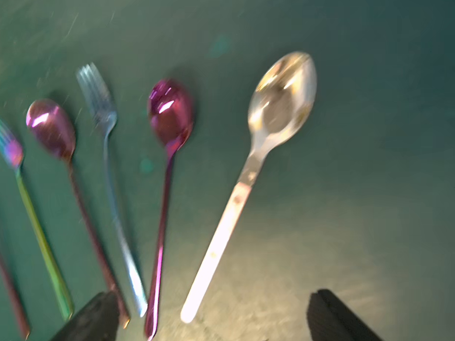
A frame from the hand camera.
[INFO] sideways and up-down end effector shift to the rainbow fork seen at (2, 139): left by 22.8cm and up by 0.1cm
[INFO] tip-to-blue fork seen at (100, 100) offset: left by 10.9cm, up by 4.1cm and forward by 18.1cm
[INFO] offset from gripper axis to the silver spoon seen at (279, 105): right by 4.7cm and up by 4.9cm
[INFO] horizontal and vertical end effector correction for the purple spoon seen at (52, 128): left by 15.5cm and up by 1.9cm
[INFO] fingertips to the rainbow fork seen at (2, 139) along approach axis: 19.3cm
